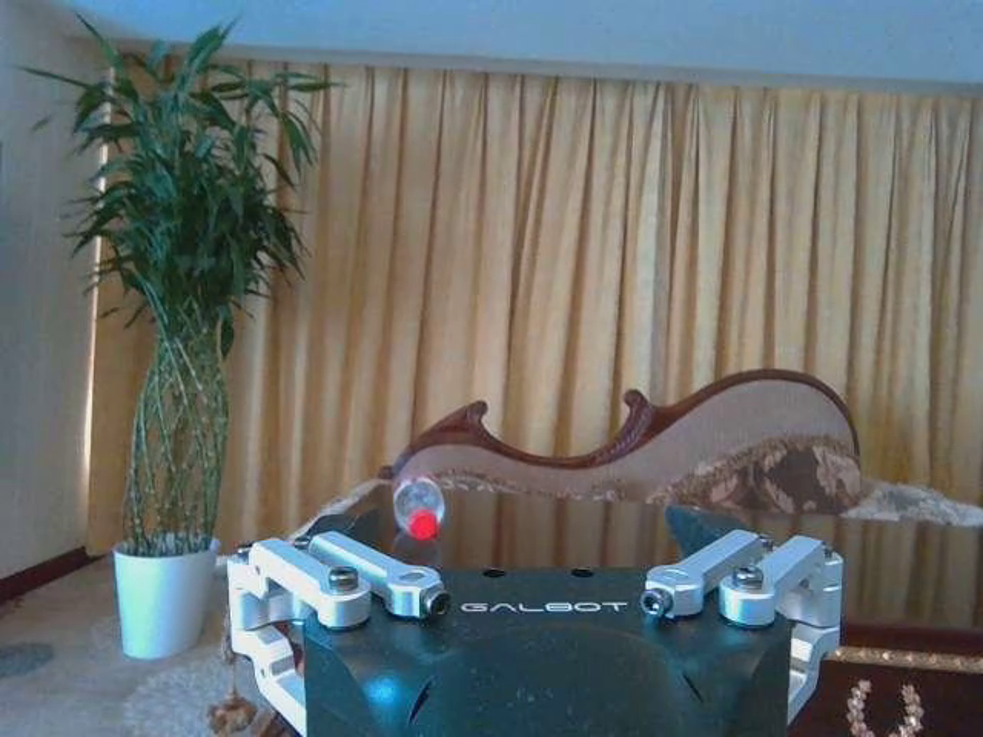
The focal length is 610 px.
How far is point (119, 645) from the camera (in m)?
2.028
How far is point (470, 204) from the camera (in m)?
2.716
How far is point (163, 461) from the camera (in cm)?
212.0
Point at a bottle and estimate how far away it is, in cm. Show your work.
Location: (418, 499)
Edges: (393, 508), (444, 508)
Size in pixels = 444 − 393 = 51 px
Real size ≈ 6.2 cm
Distance = focal length × real size / size in pixels = 610 × 6.2 / 51 = 74.2 cm
